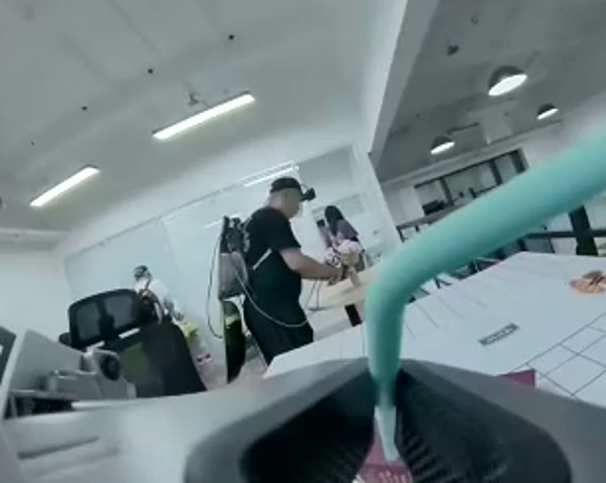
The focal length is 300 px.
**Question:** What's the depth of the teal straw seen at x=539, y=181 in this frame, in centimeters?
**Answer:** Maybe 4.8 cm.

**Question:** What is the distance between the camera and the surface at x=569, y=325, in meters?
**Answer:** Somewhere near 0.385 m.

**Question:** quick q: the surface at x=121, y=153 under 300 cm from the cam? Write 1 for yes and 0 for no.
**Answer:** 0

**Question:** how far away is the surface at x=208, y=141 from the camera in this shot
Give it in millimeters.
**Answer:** Depth: 4360 mm.

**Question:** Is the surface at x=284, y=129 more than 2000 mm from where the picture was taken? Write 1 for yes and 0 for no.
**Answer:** 1

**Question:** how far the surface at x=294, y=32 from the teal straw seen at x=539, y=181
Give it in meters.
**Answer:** That's roughly 4.010 m.

